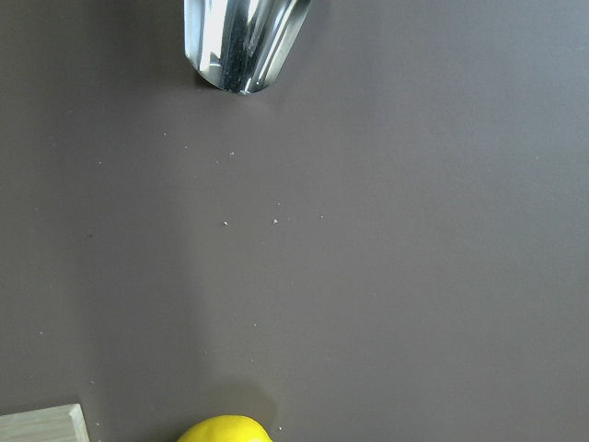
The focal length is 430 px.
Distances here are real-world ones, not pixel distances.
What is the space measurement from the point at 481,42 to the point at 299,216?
0.667ft

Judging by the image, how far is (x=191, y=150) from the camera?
33.7 centimetres

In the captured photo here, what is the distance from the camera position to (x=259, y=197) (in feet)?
1.132

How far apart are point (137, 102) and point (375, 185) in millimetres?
200

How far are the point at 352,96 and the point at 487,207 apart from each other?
0.147 metres

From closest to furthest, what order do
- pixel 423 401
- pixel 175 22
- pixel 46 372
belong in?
pixel 175 22
pixel 46 372
pixel 423 401

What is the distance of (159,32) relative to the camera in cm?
32.6

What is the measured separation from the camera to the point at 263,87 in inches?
12.60

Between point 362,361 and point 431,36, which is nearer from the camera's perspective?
point 431,36

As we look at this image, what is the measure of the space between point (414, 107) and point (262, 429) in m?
0.287

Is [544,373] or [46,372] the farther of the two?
[544,373]

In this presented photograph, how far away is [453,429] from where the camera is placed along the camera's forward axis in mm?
382

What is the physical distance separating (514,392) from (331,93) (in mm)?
309

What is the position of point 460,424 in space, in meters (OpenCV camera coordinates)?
(0.148, 0.185, 0.382)

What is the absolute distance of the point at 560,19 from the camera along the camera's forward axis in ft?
1.132

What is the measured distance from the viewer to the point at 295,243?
35.1 cm

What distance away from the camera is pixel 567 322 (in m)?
0.376

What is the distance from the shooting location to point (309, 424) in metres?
0.371

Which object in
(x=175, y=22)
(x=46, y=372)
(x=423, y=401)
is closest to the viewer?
(x=175, y=22)

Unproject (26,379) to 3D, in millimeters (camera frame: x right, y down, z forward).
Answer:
(-222, 132, 350)

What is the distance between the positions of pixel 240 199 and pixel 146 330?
0.134 metres

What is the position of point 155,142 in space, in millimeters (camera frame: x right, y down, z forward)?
(-110, -61, 335)
